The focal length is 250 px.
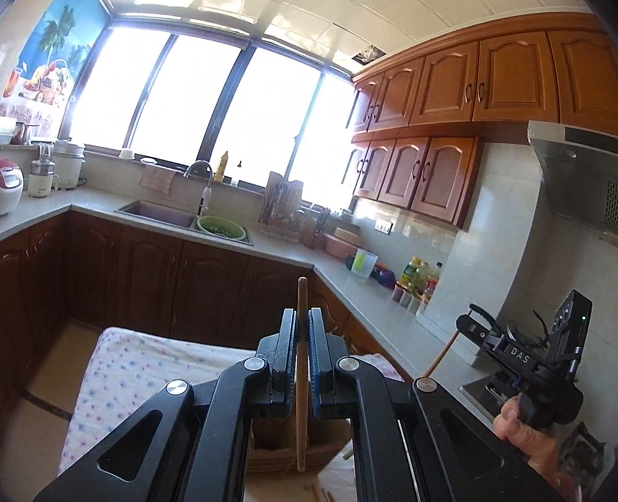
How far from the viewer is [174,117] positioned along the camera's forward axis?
1547mm

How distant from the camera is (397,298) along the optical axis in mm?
1243

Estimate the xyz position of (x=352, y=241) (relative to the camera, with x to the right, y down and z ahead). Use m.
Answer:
(0.324, -0.066, 1.848)

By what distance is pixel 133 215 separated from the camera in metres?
1.08

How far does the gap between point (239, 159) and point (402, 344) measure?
161.7 centimetres

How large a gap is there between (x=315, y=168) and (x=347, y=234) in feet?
2.12

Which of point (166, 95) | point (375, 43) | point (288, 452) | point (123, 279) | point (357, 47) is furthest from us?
point (166, 95)

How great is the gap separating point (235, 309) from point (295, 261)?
1.444 ft

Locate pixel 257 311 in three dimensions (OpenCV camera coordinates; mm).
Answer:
(-297, 349, 1418)

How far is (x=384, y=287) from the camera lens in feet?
4.73

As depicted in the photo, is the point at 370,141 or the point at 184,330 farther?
the point at 370,141

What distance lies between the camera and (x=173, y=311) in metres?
1.24

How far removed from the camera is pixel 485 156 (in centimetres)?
86.7

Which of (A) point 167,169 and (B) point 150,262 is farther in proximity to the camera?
(A) point 167,169

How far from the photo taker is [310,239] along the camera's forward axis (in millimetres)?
1806

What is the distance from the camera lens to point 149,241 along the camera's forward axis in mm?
1092

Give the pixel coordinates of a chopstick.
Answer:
[300, 392]

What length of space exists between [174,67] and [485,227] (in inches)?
90.73
